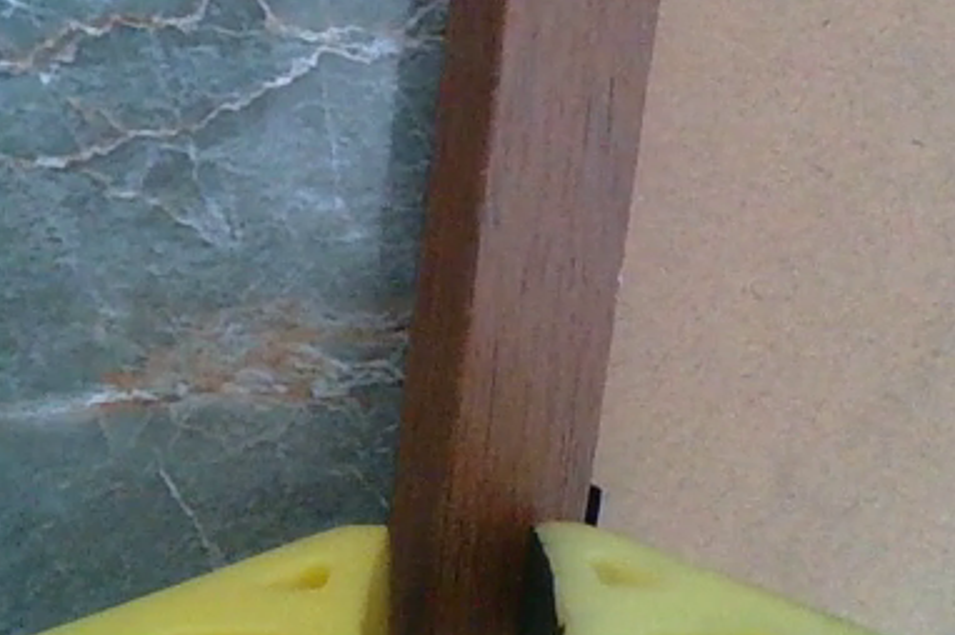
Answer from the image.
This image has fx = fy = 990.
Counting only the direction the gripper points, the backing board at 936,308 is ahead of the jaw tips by 3 centimeters.
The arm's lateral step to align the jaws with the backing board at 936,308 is 6 centimeters right.
